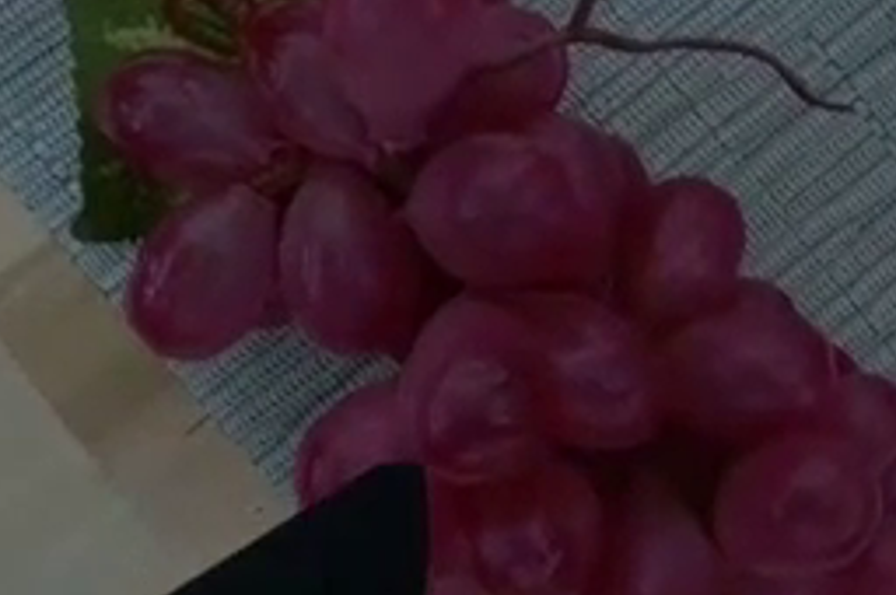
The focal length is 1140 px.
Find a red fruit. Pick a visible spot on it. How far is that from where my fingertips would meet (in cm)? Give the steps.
Where the fingertips would meet: pixel (715, 521), depth: about 11.0 cm
Red fruit: pixel (201, 281), depth: about 13.5 cm
Forward = object depth - fingertip depth = 13.5 - 11.0 = 2.5 cm
Right of the fingertips: about -5.9 cm
Down from the fingertips: about -2.4 cm
Straight-line distance = sqrt(forward^2 + right^2 + down^2) = sqrt(2.5^2 + (-5.9)^2 + (-2.4)^2) = 6.8 cm
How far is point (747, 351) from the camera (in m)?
0.141
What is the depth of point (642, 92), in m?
0.173
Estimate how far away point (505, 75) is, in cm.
13.3
